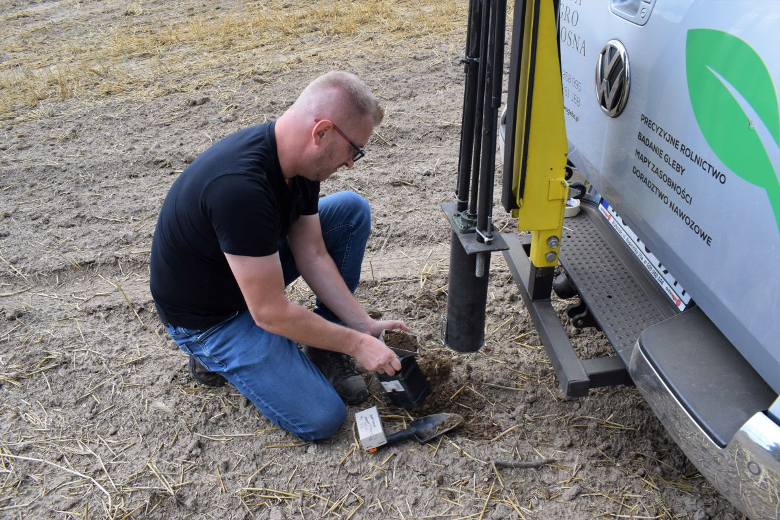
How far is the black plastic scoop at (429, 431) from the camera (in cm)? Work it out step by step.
Opposite edges: (387, 442), (462, 417)
Physical span: about 35.2 cm
Span in pixels = sqrt((462 - 387)^2 + (442 - 417)^2) = 79 px
Focal length: about 630 px
Depth = focal length * physical span / span in pixels = 630 * 35.2 / 79 = 280.7 cm
